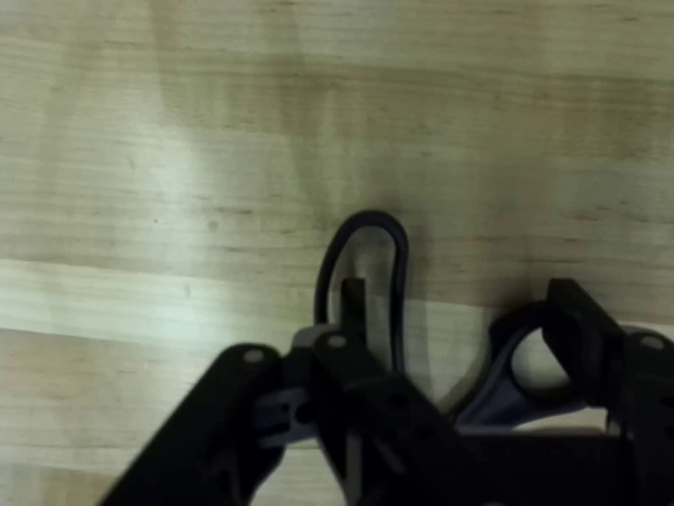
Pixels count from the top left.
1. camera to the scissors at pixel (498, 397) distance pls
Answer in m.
0.179m.
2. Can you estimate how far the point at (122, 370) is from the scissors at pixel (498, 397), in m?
0.142m.
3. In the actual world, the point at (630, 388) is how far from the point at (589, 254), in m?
0.088m.
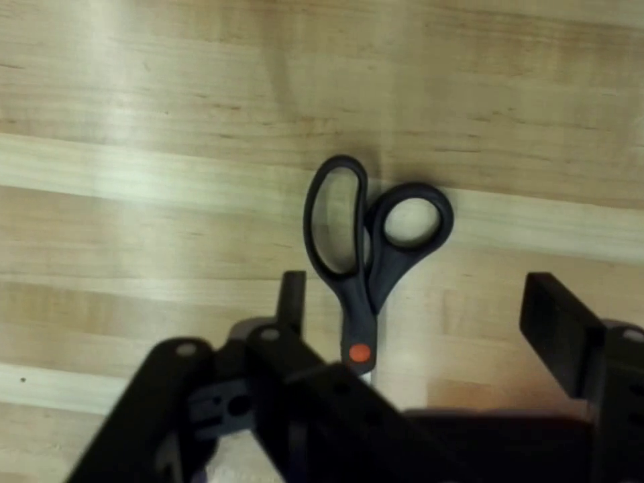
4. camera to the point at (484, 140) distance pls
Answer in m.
0.236m.
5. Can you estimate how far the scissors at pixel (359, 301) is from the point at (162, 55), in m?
0.153m.
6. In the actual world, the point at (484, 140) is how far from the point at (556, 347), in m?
0.122m.
